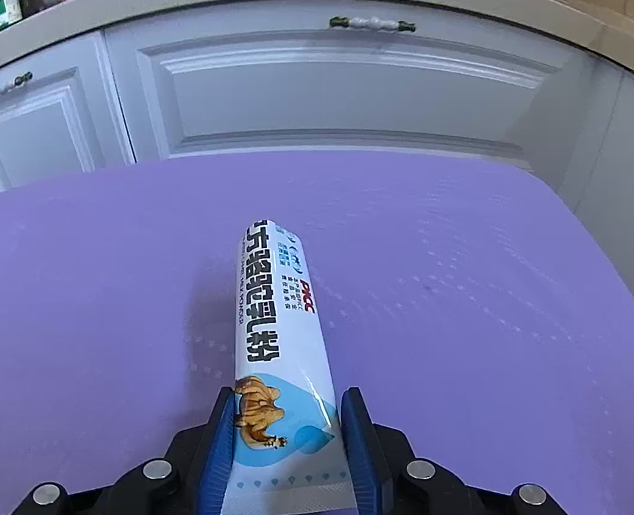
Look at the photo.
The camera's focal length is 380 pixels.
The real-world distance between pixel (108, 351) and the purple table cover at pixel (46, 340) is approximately 4.1 cm.
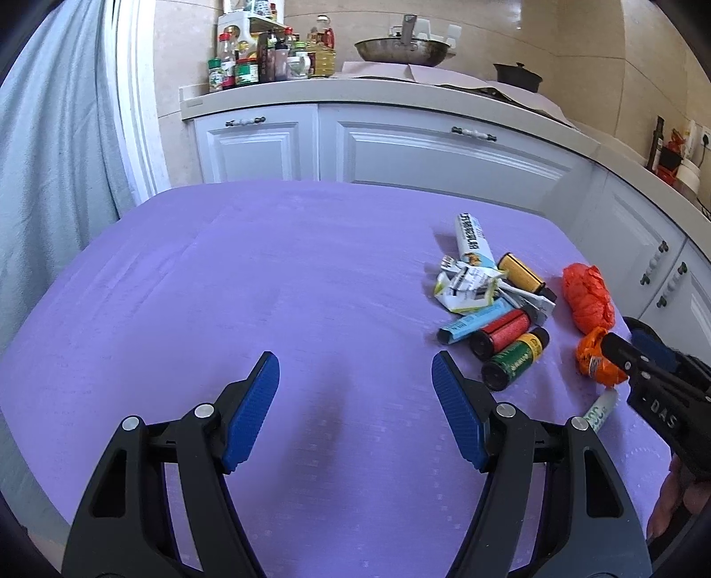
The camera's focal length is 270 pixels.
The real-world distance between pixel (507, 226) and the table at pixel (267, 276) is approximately 32.7 cm.
